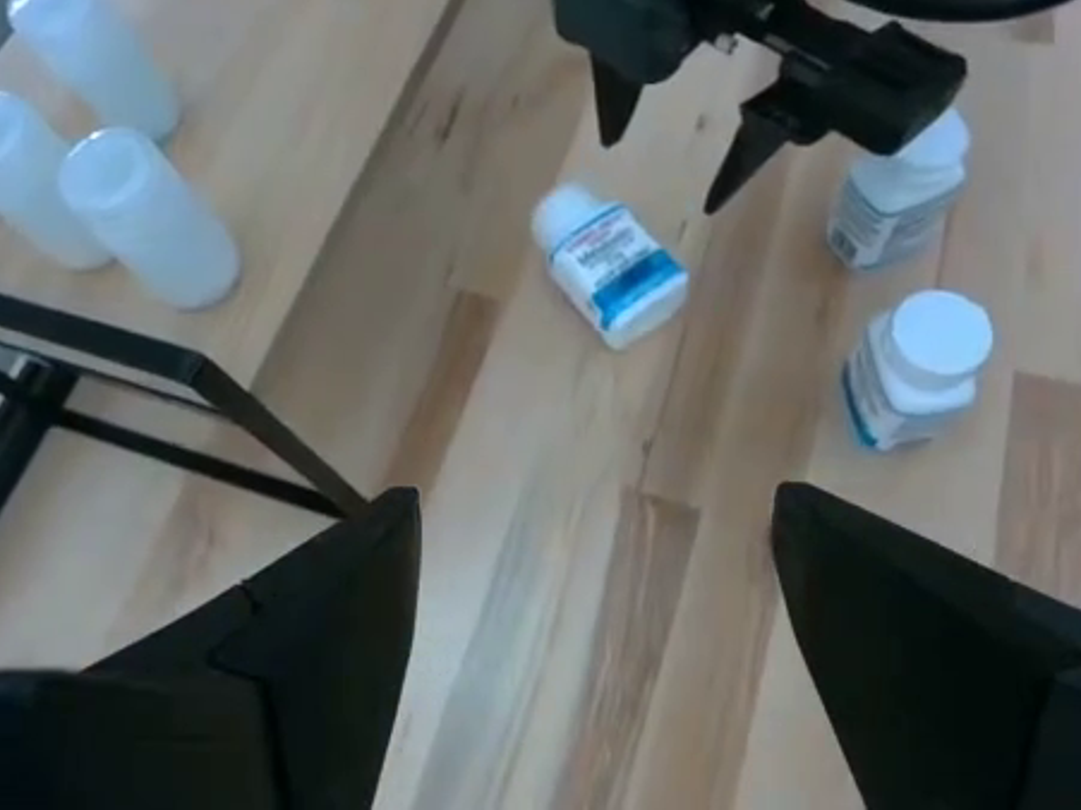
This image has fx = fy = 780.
Q1. Find the depth of the small pale-capped medicine bottle @ x=919, y=355.
A. 19.3cm B. 31.1cm
A1. B

Q2. check: width of the small pale-capped medicine bottle @ x=919, y=355 < 9.3cm?
A. Yes B. No
A2. A

